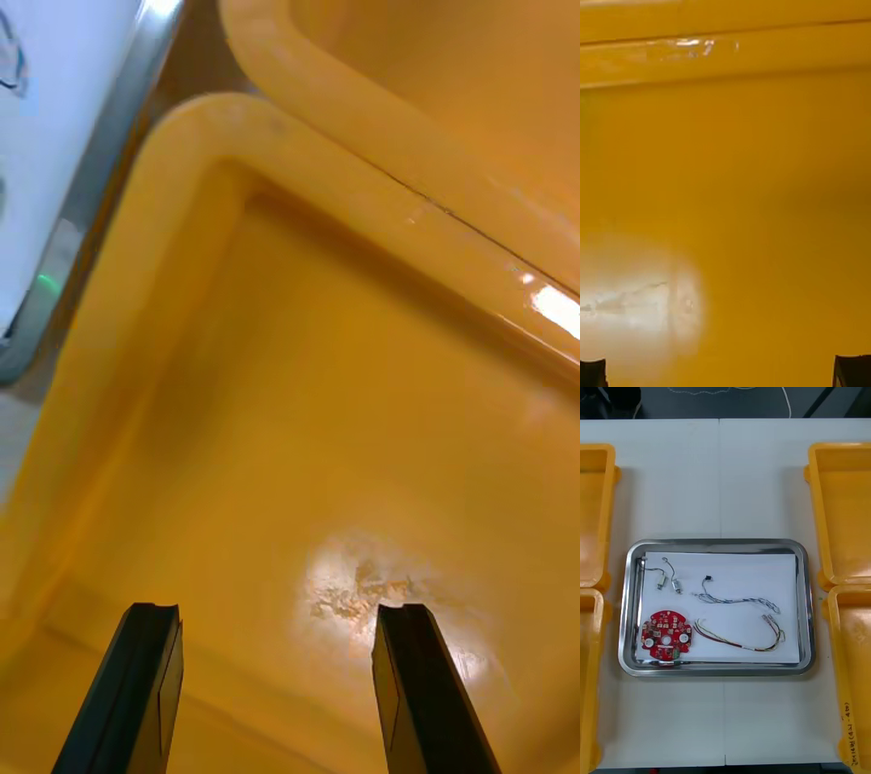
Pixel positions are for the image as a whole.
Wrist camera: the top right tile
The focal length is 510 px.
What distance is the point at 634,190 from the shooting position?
0.257 metres

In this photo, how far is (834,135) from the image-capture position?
245 millimetres

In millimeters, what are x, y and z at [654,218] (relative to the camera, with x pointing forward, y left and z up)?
(264, 36, -12)

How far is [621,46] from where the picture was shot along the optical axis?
0.535ft

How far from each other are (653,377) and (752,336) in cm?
6.5

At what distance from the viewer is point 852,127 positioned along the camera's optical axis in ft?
0.797

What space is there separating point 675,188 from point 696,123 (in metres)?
0.036

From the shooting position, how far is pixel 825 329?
0.295 meters

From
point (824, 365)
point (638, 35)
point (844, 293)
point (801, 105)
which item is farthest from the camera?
point (824, 365)

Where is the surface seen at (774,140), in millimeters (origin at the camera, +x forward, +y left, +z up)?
(245, -24, 26)

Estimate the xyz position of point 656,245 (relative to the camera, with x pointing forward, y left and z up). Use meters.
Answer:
(0.271, 0.036, -0.027)

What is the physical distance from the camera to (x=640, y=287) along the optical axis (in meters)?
0.282

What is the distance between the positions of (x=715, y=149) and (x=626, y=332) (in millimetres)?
122

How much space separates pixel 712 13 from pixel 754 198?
11.9 centimetres

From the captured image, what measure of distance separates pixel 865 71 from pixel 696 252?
0.416 ft

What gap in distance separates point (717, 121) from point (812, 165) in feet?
0.173

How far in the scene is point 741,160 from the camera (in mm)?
250

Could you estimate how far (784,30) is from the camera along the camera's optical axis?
161mm

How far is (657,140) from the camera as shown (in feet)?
0.804

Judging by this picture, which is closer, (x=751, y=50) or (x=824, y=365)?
(x=751, y=50)

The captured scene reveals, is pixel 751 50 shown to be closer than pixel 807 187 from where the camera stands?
Yes

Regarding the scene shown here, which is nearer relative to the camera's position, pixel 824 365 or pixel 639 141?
pixel 639 141

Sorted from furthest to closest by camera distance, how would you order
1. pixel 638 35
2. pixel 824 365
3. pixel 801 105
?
pixel 824 365 → pixel 801 105 → pixel 638 35
